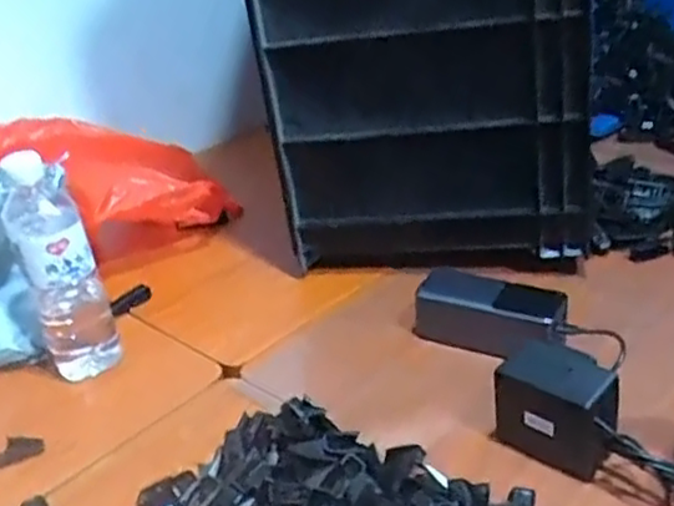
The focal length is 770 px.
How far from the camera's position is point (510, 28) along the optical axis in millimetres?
714

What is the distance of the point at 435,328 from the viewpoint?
71.8cm

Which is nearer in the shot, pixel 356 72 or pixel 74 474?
pixel 74 474

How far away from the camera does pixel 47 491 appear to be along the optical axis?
1.940ft

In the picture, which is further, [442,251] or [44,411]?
[442,251]

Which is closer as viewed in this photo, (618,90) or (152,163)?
(152,163)

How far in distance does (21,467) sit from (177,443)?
12.7cm

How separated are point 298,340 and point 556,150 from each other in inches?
12.12

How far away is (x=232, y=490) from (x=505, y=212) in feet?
1.29

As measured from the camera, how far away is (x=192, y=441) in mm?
631

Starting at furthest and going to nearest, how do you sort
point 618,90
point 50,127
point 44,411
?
point 618,90
point 50,127
point 44,411

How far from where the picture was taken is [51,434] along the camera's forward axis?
65.7 centimetres

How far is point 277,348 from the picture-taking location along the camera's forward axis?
71.9cm

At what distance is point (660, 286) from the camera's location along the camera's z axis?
0.81 metres

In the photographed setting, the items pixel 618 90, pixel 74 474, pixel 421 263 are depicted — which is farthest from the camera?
pixel 618 90

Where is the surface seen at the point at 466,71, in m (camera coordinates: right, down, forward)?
(0.128, -0.180, 0.767)

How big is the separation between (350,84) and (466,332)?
27.5 cm

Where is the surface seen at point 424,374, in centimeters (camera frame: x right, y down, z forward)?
(7.7, 10.7, 68.2)

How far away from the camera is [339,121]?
834 mm

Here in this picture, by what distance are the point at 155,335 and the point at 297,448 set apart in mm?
269

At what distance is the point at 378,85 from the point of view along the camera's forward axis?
2.578 feet

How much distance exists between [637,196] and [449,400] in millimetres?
426

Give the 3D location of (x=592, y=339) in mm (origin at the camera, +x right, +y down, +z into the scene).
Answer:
(216, 73, 655)
